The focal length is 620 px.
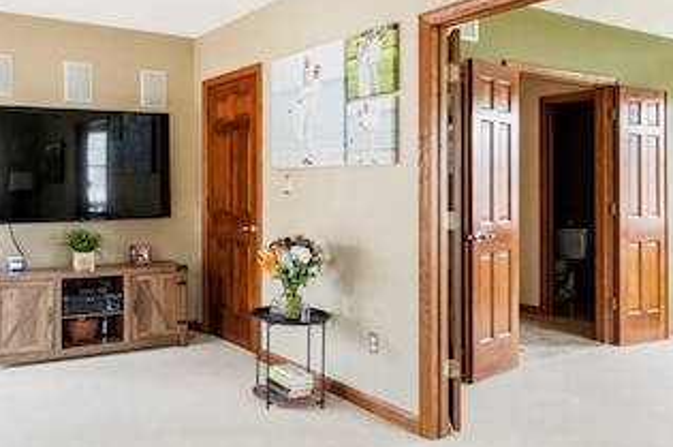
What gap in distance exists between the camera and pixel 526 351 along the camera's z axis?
17.6 ft

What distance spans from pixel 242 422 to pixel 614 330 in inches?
142

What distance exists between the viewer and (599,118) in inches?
226

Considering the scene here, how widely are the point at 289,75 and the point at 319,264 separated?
1.35 m

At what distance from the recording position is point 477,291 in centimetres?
445

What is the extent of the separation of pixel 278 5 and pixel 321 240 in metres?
1.70

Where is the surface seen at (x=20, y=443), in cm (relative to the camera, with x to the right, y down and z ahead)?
(-156, 109, 283)

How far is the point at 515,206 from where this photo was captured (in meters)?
4.82

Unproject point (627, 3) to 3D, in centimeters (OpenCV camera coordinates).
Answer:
(199, -158, 487)

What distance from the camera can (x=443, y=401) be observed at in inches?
135

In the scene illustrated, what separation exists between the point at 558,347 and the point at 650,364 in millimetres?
620

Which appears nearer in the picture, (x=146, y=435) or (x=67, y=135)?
(x=146, y=435)

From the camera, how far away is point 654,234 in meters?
5.94

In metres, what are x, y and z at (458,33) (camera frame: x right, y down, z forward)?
(0.63, -1.05, 3.56)

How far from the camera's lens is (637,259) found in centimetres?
583

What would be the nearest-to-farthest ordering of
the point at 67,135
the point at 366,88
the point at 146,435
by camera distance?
the point at 146,435 < the point at 366,88 < the point at 67,135

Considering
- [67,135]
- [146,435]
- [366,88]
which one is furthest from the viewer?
[67,135]

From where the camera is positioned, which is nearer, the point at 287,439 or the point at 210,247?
the point at 287,439

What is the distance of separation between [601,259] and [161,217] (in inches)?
146

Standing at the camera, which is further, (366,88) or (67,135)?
(67,135)

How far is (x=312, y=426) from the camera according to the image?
11.2ft

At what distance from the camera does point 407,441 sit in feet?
10.9

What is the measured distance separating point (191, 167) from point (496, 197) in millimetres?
2454
